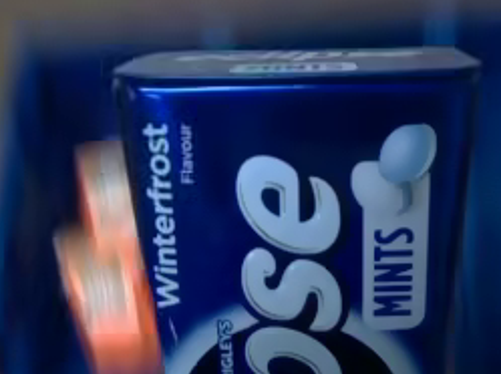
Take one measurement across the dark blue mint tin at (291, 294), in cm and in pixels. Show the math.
True span: about 3.0 cm
Edges: (153, 294), (453, 294)
Span in the image = 453 - 153 = 300 px
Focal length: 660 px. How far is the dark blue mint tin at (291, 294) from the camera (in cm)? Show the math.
Depth = focal length * true span / span in the image = 660 * 3.0 / 300 = 6.6 cm
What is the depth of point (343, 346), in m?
0.065
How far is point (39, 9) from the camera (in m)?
0.412
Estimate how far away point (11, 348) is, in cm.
28.3
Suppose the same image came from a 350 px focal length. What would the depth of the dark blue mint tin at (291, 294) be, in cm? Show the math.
Depth = focal length * true span / span in the image = 350 * 3.0 / 300 = 3.5 cm
